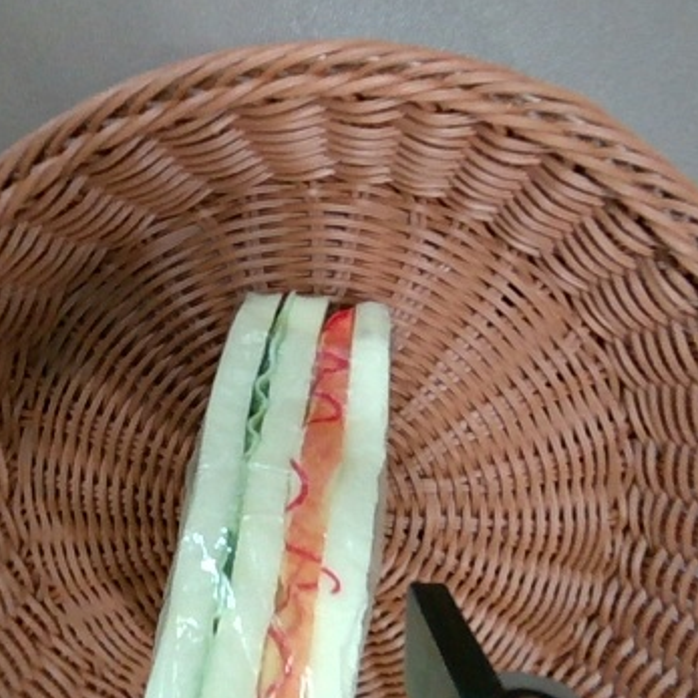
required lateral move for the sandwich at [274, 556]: right
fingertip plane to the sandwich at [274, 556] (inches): 1.4
